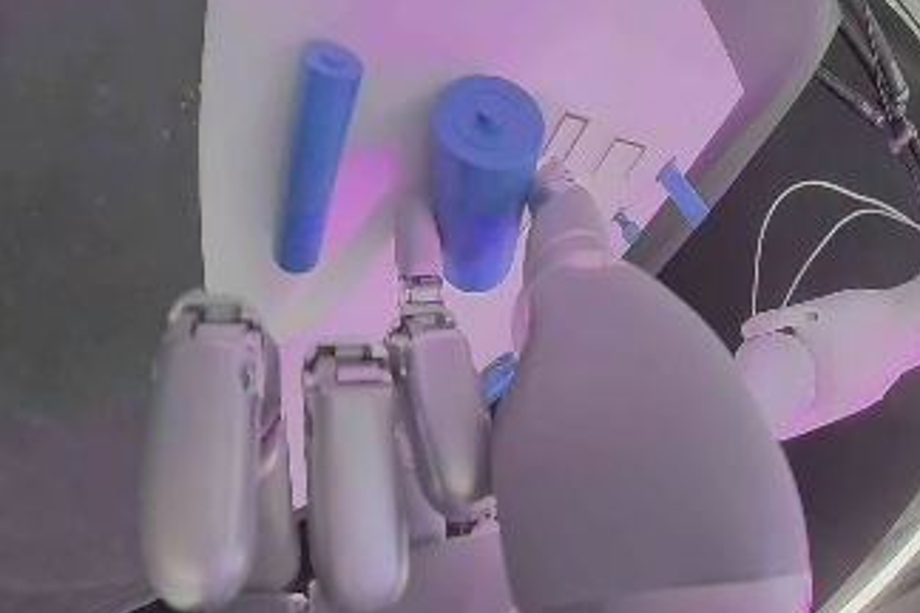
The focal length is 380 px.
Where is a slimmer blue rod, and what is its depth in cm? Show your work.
Pixel: (316, 154)
Endpoints: (291, 270), (335, 47)
Size in pixels = √((335 − 291)² + (270 − 47)²) = 227 px
Actual size ≈ 4.8 cm
Distance from the camera = focal length × actual size ÷ size in pixels = 380 × 4.8 ÷ 227 = 8.0 cm
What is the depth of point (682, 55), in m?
0.179
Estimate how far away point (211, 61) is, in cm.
5.8
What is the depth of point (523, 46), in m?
0.112
